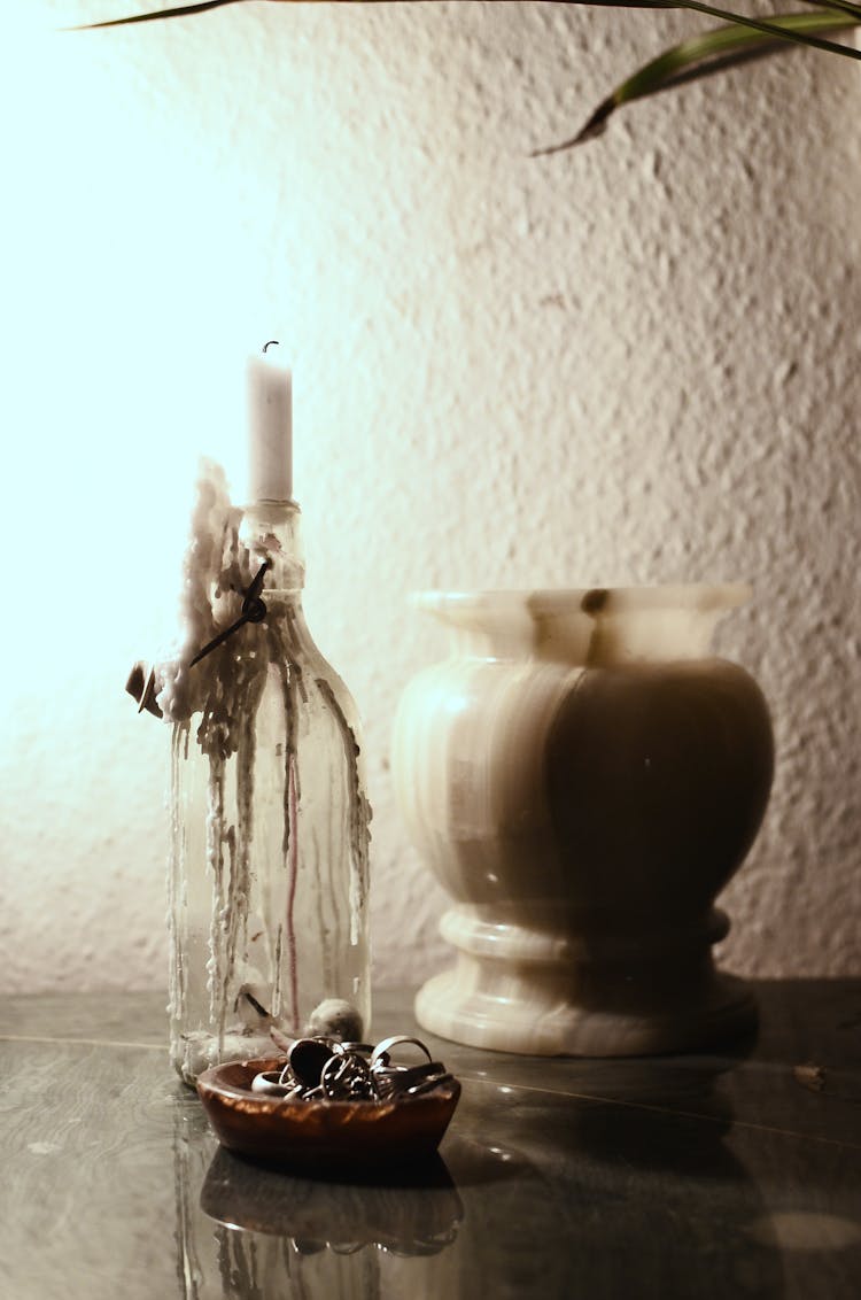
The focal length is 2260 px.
Input: From the image, estimate how long the brown ceramic dish seen at (323, 1122) really is.
Output: roughly 8.9 cm
Input: How wide must the gripper open to fit around the white candle seen at (270, 426)?
Output: roughly 1.9 cm
Input: will need to grip the marble vase seen at (583, 815), how wide is it
Output: roughly 16.0 cm
